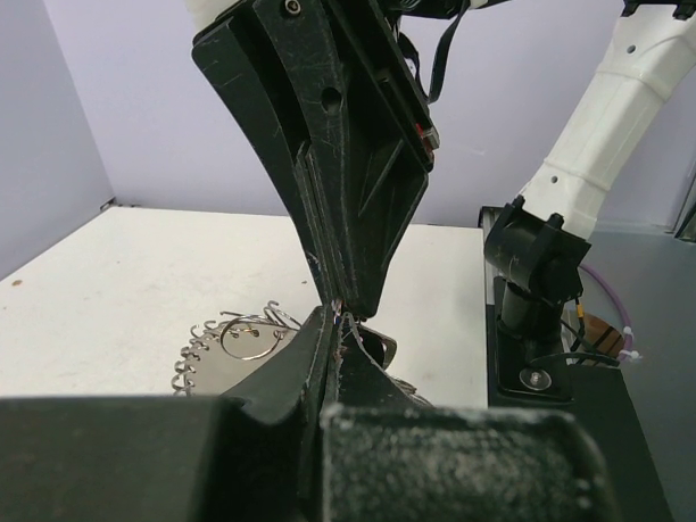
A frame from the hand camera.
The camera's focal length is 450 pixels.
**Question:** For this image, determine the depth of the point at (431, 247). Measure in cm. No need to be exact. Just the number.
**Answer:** 69

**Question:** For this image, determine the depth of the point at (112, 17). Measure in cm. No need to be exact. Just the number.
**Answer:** 74

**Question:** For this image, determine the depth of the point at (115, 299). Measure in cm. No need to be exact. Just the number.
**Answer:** 61

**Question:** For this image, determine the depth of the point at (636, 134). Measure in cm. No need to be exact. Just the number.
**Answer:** 38

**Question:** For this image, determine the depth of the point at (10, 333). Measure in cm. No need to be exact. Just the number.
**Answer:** 56

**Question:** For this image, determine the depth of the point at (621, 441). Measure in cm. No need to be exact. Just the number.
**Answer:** 39

